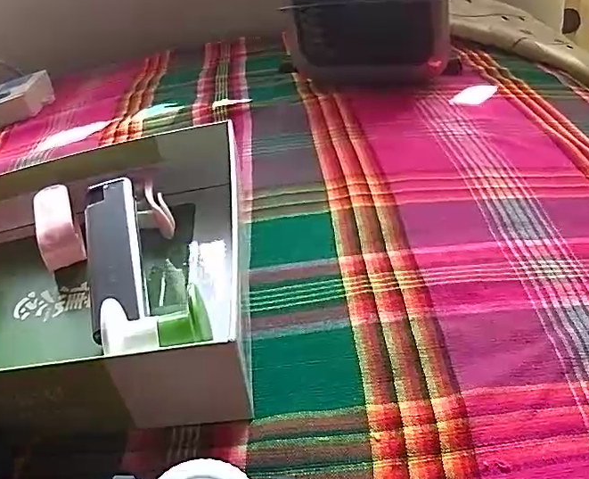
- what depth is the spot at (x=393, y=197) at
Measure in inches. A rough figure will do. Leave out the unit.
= 10
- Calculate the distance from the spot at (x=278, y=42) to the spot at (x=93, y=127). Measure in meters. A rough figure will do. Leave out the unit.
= 0.21
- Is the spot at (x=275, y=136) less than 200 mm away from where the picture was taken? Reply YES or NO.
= NO
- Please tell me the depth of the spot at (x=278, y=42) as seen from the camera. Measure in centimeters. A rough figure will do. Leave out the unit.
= 52
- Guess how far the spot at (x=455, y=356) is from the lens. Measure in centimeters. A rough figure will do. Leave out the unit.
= 18
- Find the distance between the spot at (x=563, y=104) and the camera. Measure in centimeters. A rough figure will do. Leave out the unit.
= 35
